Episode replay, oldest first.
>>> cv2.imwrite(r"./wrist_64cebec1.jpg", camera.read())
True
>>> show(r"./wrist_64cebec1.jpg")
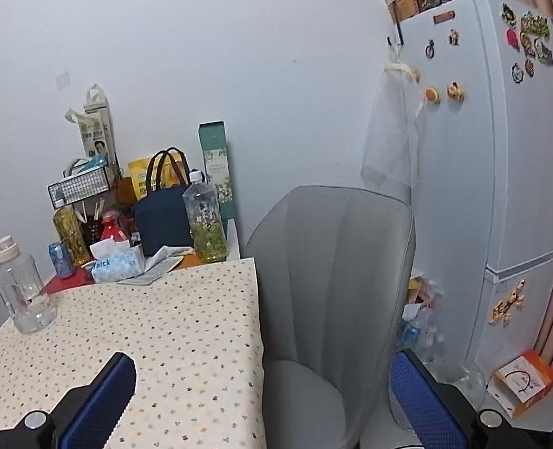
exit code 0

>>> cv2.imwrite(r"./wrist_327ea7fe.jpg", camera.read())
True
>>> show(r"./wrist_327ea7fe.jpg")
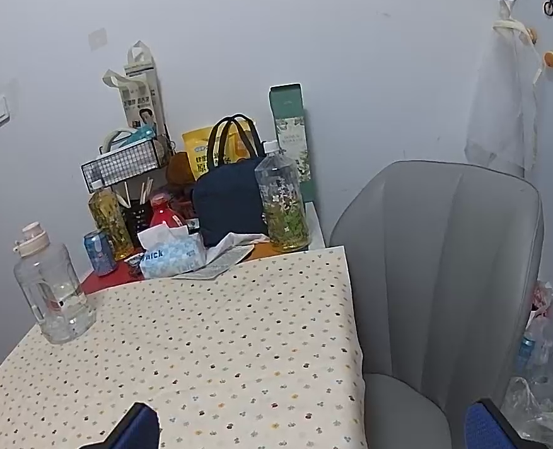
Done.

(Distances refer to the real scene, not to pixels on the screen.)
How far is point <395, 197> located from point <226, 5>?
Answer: about 79.8 cm
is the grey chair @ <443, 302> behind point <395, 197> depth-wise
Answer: no
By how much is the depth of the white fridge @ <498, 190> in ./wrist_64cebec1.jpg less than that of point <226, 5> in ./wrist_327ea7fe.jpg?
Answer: 28.0 cm
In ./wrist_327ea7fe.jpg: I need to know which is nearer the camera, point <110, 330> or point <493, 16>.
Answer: point <110, 330>
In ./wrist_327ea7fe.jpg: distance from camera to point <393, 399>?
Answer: about 72.3 cm
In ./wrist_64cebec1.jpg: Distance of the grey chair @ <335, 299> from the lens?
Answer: about 71.4 cm
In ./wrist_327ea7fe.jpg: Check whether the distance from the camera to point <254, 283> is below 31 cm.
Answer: no
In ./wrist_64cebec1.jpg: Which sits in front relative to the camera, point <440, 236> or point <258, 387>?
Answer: point <258, 387>
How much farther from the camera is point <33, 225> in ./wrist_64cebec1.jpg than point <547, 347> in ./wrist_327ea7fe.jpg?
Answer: 15.1 cm
